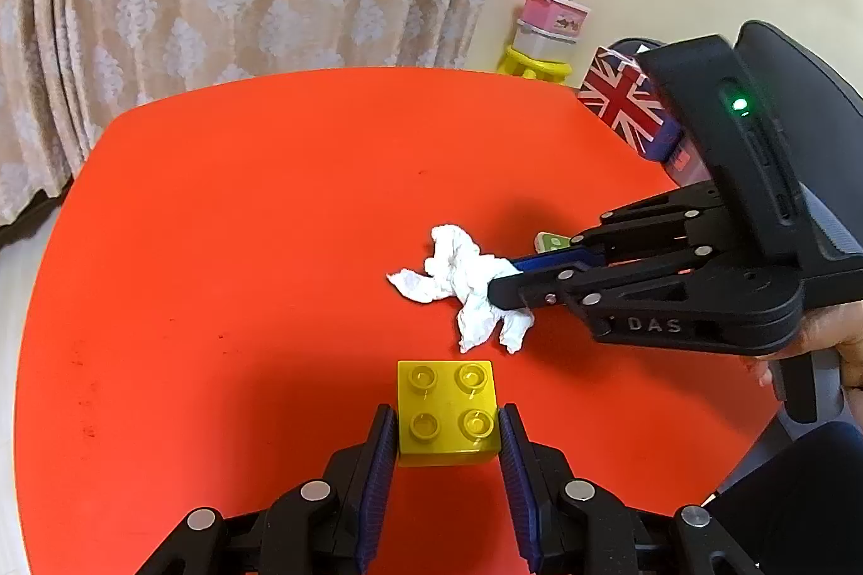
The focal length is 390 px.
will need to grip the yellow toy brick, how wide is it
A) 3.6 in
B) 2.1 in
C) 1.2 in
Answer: C) 1.2 in
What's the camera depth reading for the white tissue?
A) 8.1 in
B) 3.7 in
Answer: A) 8.1 in
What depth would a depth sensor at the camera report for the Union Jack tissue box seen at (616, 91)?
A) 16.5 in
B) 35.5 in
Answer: A) 16.5 in
